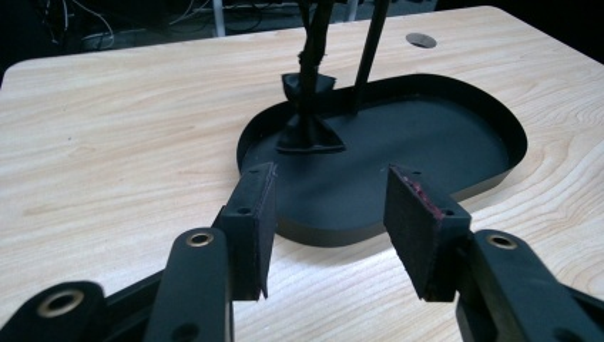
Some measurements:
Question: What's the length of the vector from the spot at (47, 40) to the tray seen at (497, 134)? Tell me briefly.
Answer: 154.9 cm or so.

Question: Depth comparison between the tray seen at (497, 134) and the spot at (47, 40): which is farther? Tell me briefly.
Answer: My answer is the spot at (47, 40).

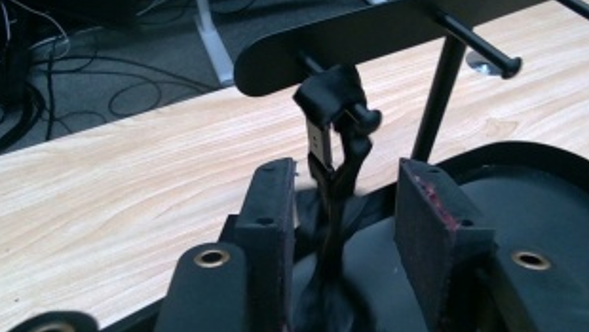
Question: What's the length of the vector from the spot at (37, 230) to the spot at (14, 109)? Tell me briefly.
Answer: 129.2 cm or so.

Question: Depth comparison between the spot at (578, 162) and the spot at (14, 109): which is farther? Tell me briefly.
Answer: My answer is the spot at (14, 109).

